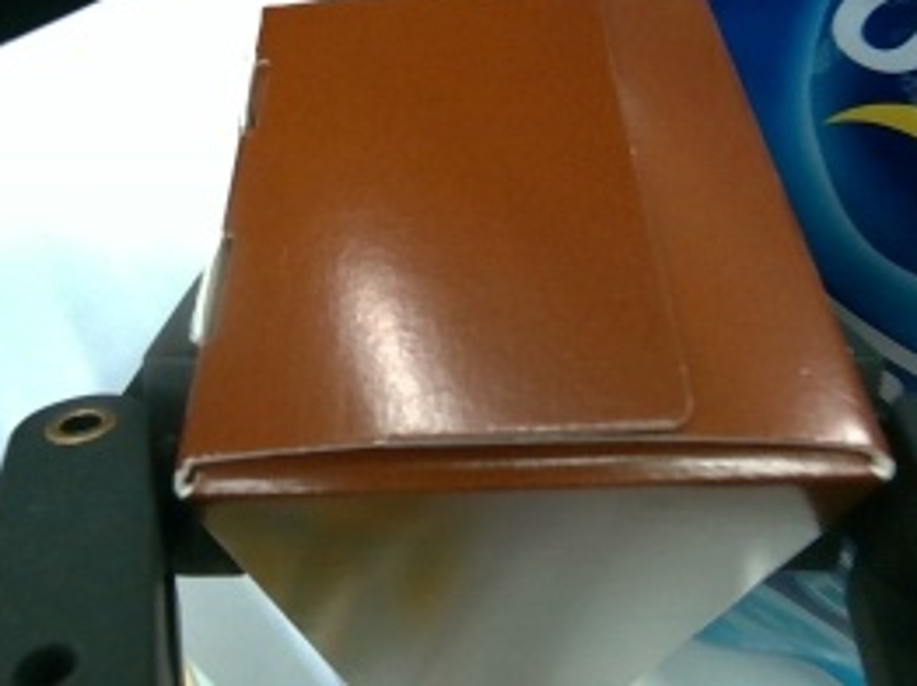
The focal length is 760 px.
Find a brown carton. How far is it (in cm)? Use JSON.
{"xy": [491, 246], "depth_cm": 7.9}
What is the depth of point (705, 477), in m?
0.066
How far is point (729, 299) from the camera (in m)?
0.075
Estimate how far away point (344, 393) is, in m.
0.070
